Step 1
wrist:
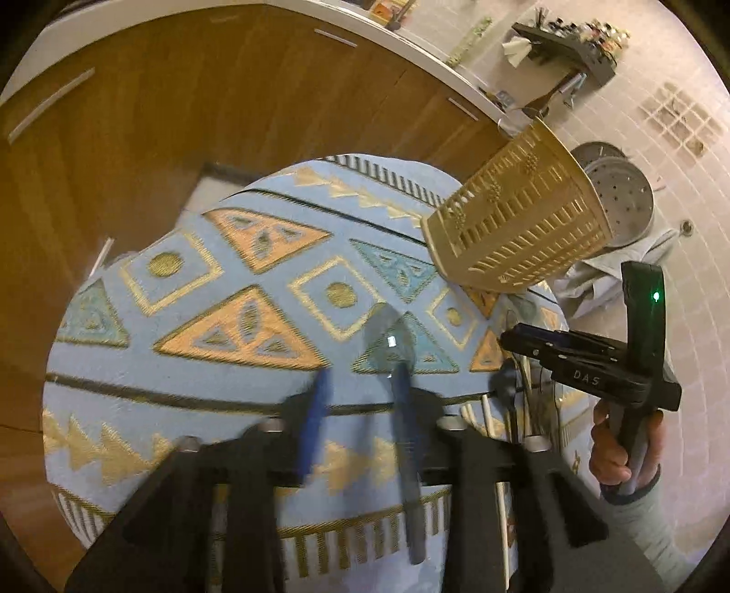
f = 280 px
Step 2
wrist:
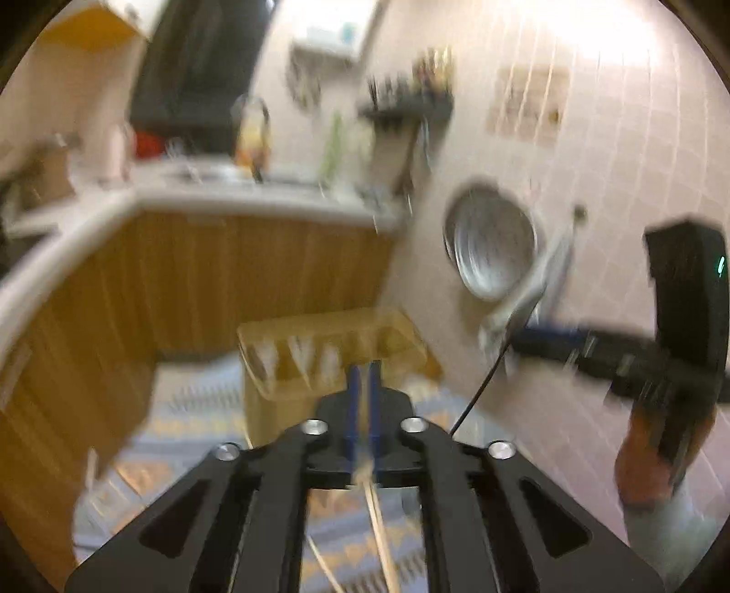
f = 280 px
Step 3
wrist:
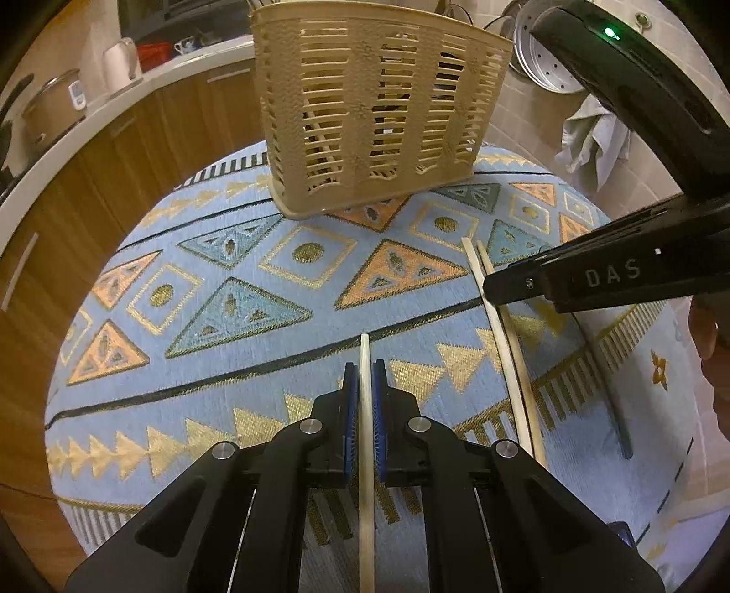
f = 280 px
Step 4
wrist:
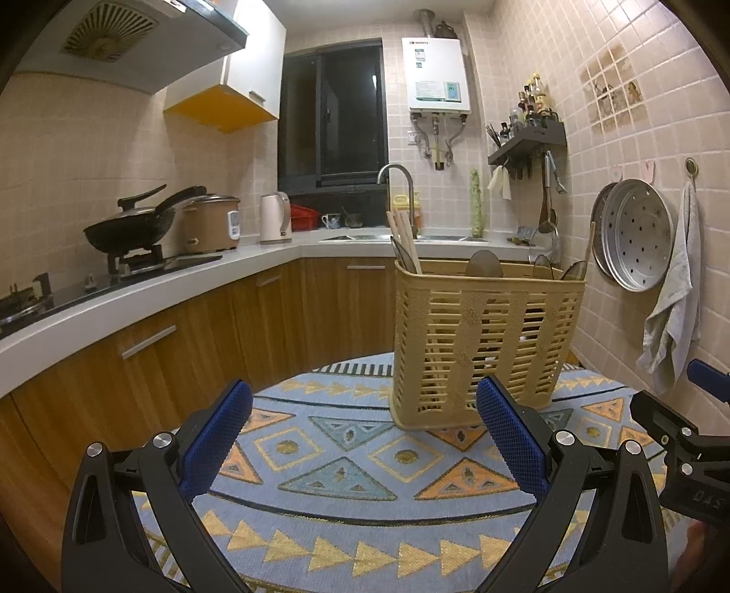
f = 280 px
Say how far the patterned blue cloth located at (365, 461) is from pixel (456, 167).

About 157.7 centimetres.

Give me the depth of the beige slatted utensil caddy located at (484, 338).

About 21.3 centimetres.

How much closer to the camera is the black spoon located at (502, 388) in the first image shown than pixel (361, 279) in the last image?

87.4 centimetres.

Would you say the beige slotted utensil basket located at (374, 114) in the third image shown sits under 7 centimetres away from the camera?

Nope.

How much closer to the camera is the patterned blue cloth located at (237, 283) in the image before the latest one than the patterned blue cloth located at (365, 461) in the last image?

4.8 centimetres.

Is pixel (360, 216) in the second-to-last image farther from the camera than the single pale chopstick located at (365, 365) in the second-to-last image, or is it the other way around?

Pixel (360, 216) in the second-to-last image.

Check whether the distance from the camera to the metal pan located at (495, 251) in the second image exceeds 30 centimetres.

Yep.

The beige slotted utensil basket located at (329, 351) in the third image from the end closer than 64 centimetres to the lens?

Yep.

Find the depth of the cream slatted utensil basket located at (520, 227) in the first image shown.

About 17.7 centimetres.

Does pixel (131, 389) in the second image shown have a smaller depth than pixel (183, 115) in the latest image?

Yep.

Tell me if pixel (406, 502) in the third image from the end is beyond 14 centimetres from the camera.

Yep.

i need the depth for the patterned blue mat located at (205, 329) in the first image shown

About 11.6 centimetres.

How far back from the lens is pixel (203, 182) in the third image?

About 21.3 centimetres.

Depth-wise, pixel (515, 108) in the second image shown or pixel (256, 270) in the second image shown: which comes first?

Pixel (515, 108) in the second image shown.

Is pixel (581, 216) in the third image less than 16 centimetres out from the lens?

Nope.

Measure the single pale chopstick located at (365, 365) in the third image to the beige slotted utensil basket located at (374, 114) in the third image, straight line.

About 14.5 centimetres.

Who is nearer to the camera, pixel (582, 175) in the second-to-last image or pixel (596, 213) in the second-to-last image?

Pixel (596, 213) in the second-to-last image.

